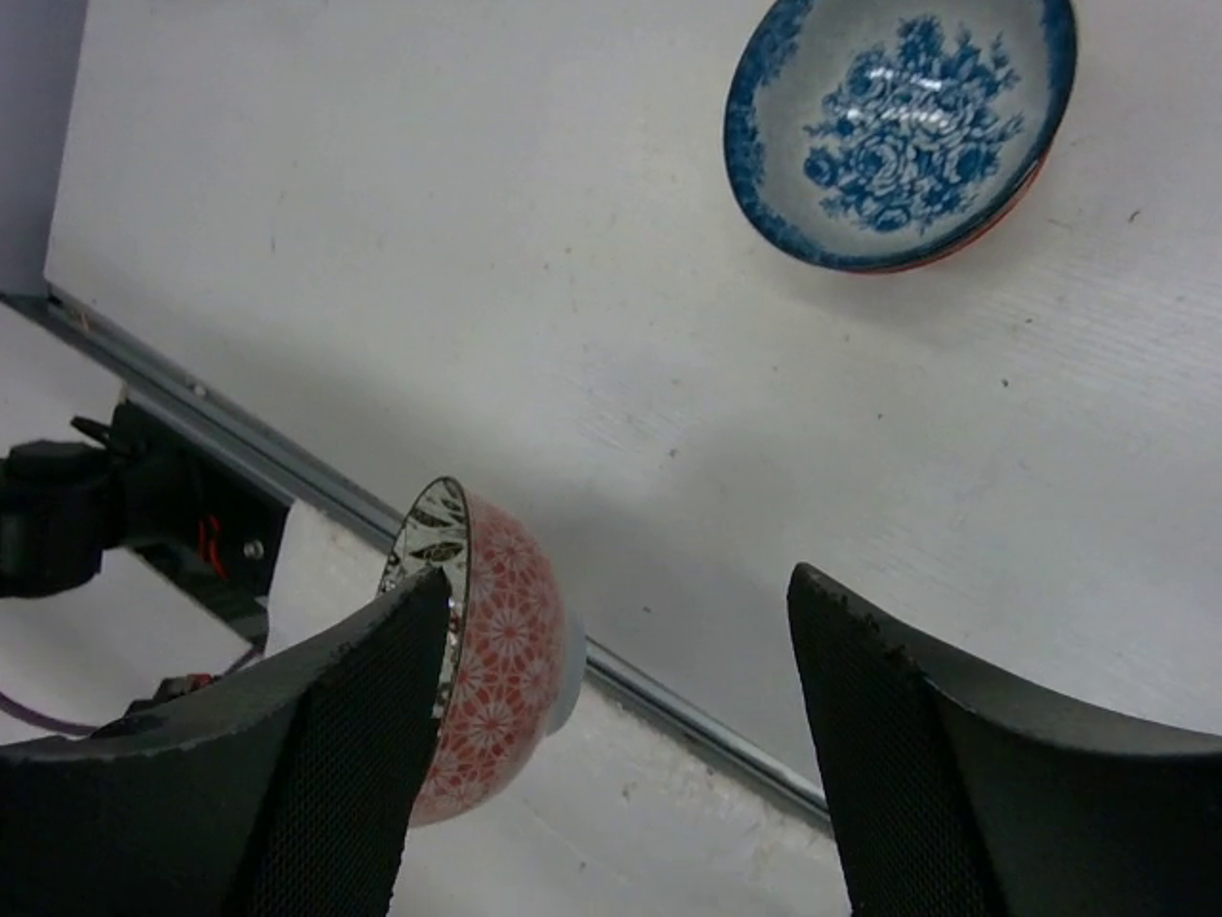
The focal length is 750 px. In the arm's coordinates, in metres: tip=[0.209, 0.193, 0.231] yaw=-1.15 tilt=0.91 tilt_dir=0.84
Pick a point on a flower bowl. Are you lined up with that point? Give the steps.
Flower bowl: at (892, 125)
Going straight down, the gripper lands at: (843, 478)
Offset right in the picture ~ 0.023 m
Offset up in the picture ~ 0.143 m
Picture right, in the arm's axes = (cos(yaw), sin(yaw)) = (cos(-1.15), sin(-1.15)) = (0.408, -0.913)
Picture up, in the arm's axes = (-sin(yaw), cos(yaw)) = (0.913, 0.408)
Move = offset right * picture right + offset up * picture up = 0.023 * (0.408, -0.913) + 0.143 * (0.913, 0.408) = (0.140, 0.037) m
New position = tip + move = (0.209, 0.193) + (0.140, 0.037) = (0.349, 0.230) m
Distance to move = sqrt(0.140**2 + 0.037**2) = 0.145 m
Lined up (within 0.02 m)? 0.145 >= 0.02, so no
